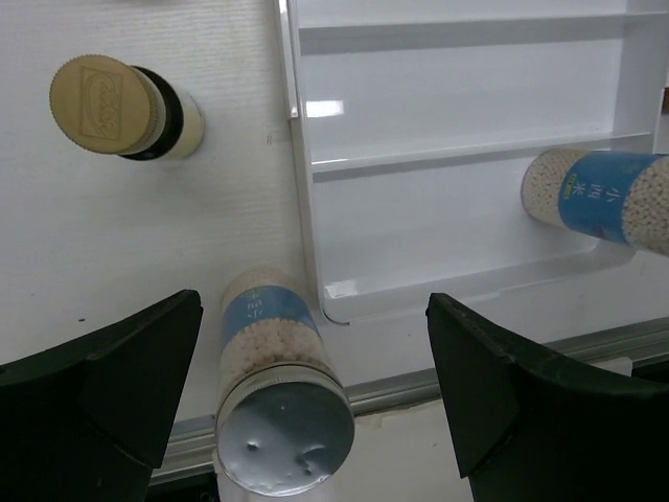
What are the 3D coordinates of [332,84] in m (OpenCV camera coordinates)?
(0.004, -0.113, 0.270)

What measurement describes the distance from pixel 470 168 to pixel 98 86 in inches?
10.34

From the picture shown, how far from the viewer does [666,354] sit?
0.421 m

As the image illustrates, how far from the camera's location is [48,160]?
24.9 cm

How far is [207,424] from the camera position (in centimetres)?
32.3

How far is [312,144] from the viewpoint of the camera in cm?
27.7

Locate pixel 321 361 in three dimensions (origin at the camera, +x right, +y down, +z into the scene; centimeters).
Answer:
(-0.2, 4.8, 18.7)

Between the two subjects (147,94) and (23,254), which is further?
(23,254)

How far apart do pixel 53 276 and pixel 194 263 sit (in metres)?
0.090

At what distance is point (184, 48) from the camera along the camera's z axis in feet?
0.822

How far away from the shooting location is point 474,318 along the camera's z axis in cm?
11.4

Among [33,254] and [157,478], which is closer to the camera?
[33,254]

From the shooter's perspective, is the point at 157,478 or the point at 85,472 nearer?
the point at 85,472

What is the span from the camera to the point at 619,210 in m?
0.246

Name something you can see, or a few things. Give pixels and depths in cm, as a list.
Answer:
- silver cap (277, 397): 16.2 cm

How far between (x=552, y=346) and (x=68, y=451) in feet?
1.339

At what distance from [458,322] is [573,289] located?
318 mm

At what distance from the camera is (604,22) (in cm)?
30.4
